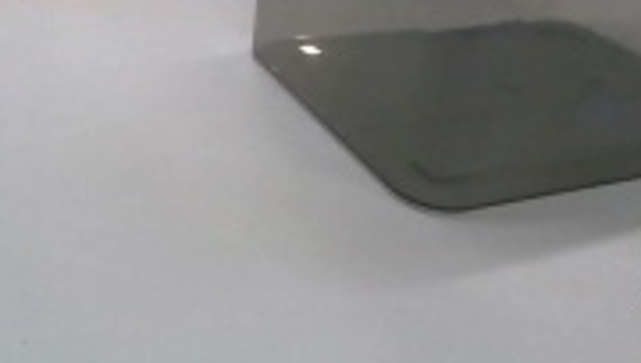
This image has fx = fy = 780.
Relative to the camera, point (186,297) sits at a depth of 0.23 metres.
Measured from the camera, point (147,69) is 0.36 metres away.
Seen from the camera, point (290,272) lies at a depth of 0.25 metres.
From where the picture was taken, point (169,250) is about 0.25 metres away.
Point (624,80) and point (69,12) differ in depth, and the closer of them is point (624,80).
